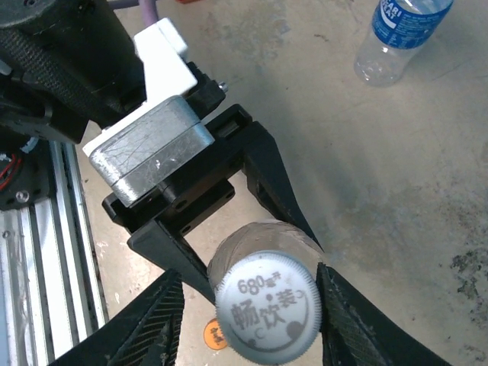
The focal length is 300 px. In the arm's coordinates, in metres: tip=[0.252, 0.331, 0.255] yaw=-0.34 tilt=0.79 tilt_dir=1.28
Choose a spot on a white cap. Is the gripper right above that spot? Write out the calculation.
White cap: pixel (268, 305)
Spot straight below the gripper: (248, 283)
Gap right in the picture ≈ 0.006 m
Gap up in the picture ≈ -0.005 m
Picture right, in the arm's axes = (cos(yaw), sin(yaw)) = (cos(-0.34), sin(-0.34)) = (0.943, -0.333)
Picture up, in the arm's axes = (-sin(yaw), cos(yaw)) = (0.333, 0.943)
Move = gap right × picture right + gap up × picture up = 0.006 × (0.943, -0.333) + (-0.005) × (0.333, 0.943) = (0.004, -0.007) m
New position = tip + move = (0.252, 0.331) + (0.004, -0.007) = (0.256, 0.324) m
Length of the move = √(0.004² + (-0.007)²) = 0.008 m
Lined up (within 0.02 m)? 0.008 < 0.02, so yes
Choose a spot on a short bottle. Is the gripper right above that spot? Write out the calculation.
Short bottle: pixel (404, 24)
Spot straight below the gripper: (248, 283)
Gap right in the picture ≈ 0.147 m
Gap up in the picture ≈ 0.236 m
Picture right, in the arm's axes = (cos(yaw), sin(yaw)) = (cos(-0.34), sin(-0.34)) = (0.943, -0.333)
Picture up, in the arm's axes = (-sin(yaw), cos(yaw)) = (0.333, 0.943)
Move = gap right × picture right + gap up × picture up = 0.147 × (0.943, -0.333) + 0.236 × (0.333, 0.943) = (0.217, 0.174) m
New position = tip + move = (0.252, 0.331) + (0.217, 0.174) = (0.469, 0.505) m
Length of the move = √(0.217² + 0.174²) = 0.278 m
Lined up (within 0.02 m)? 0.278 ≥ 0.02, so no
